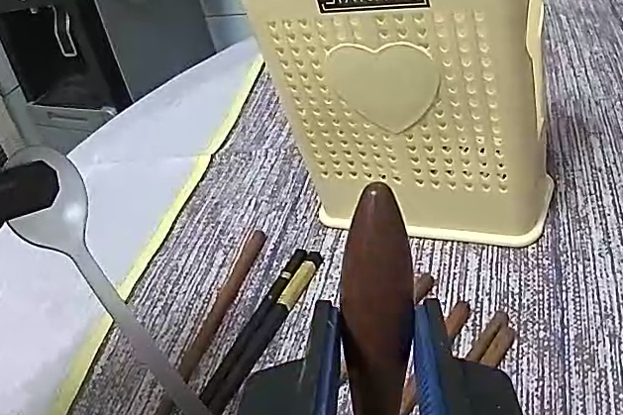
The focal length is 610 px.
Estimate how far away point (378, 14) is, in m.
0.264
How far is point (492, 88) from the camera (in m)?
0.266
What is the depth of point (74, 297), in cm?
35.3
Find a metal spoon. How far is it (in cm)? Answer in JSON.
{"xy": [56, 229], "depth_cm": 20.6}
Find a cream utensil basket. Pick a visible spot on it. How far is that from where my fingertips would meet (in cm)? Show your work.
Where the fingertips would meet: pixel (377, 328), depth ≈ 12.9 cm
Cream utensil basket: pixel (403, 41), depth ≈ 26.8 cm
Forward = object depth - fingertip depth = 26.8 - 12.9 = 13.9 cm
Right of the fingertips ≈ 1.3 cm
Down from the fingertips ≈ -8.9 cm
Straight-line distance = √(forward² + right² + down²) = √(13.9² + 1.3² + (-8.9)²) = 16.6 cm
